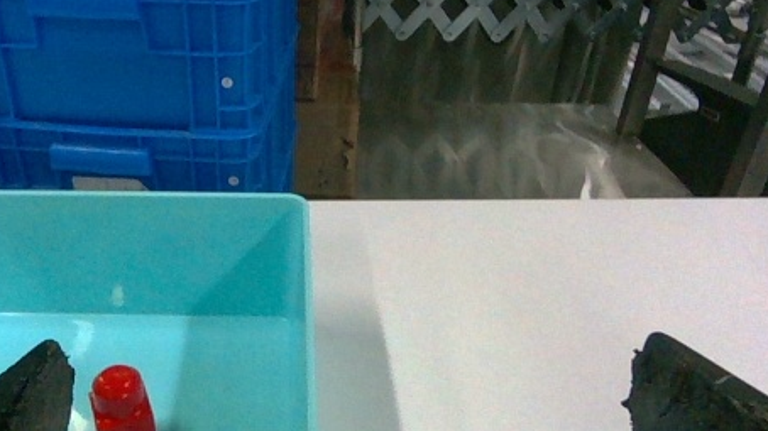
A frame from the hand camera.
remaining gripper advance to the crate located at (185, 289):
31.1 centimetres.
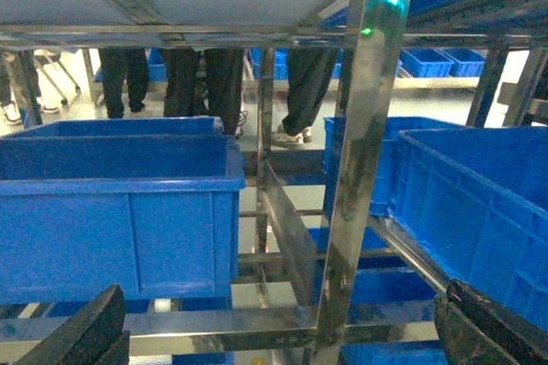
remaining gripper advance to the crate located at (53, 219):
30.6 centimetres.
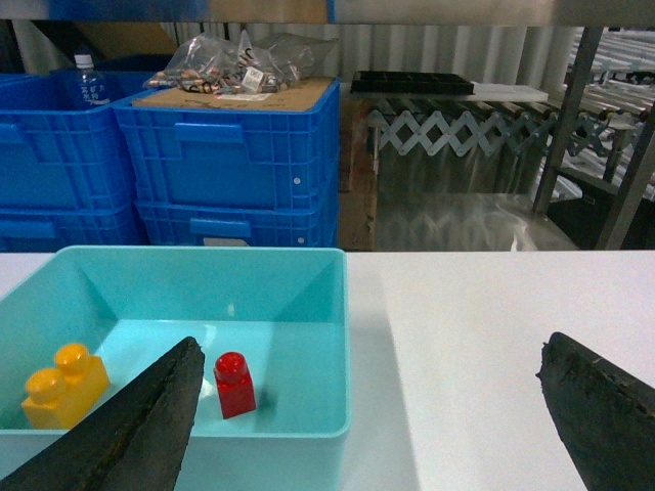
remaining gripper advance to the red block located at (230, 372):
18.0 centimetres.
